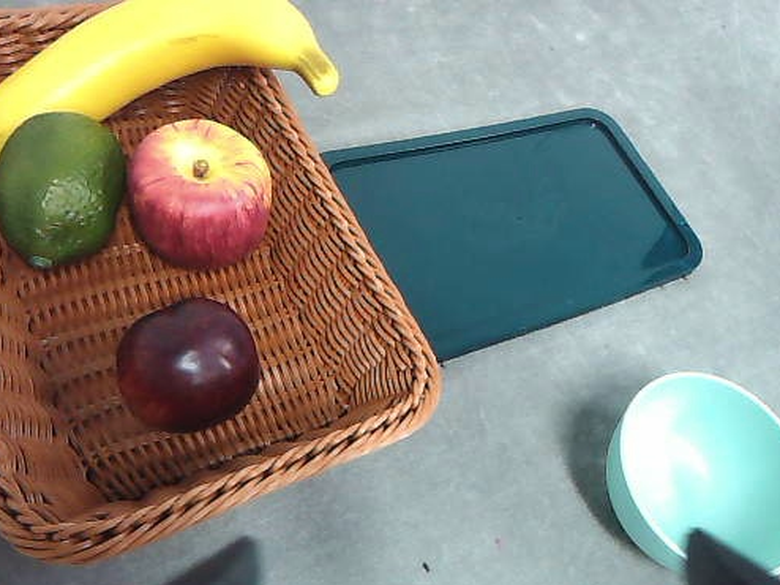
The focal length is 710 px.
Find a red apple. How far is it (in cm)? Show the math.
Position in the image: (199, 190)
Edge pixels: (200, 120), (200, 267)
Apparent span = 267 - 120 = 147 px
Real span ≈ 7.2 cm
Depth = focal length · real span / apparent span = 710 · 7.2 / 147 = 34.8 cm
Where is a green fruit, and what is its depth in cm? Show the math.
Position in the image: (57, 188)
Edge pixels: (59, 113), (59, 264)
Apparent span = 264 - 113 = 151 px
Real span ≈ 7.4 cm
Depth = focal length · real span / apparent span = 710 · 7.4 / 151 = 34.8 cm
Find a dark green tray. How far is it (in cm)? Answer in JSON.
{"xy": [510, 222], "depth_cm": 50.1}
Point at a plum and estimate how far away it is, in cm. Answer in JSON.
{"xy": [188, 364], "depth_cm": 30.8}
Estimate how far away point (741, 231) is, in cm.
58.2
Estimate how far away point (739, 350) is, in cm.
52.1
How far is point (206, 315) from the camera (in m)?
0.319
